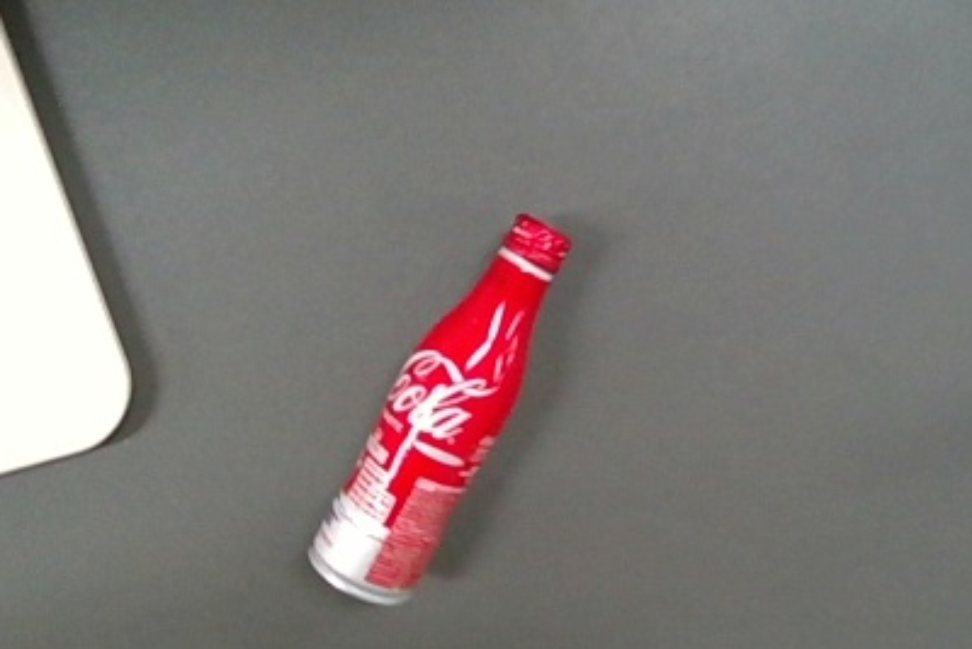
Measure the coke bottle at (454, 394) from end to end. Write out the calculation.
Real span ≈ 18.4 cm
Endpoints: (347, 593), (546, 225)
Apparent span = √((546 − 347)² + (593 − 225)²) = 418 px
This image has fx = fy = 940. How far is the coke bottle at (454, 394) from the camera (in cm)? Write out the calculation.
Distance from the camera = focal length × real span ÷ apparent span = 940 × 18.4 ÷ 418 = 41.4 cm
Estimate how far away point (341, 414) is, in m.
0.452
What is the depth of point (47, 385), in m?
0.436
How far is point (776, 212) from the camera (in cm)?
44.7
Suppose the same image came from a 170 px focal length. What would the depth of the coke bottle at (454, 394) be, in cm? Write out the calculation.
Distance from the camera = focal length × real span ÷ apparent span = 170 × 18.4 ÷ 418 = 7.5 cm
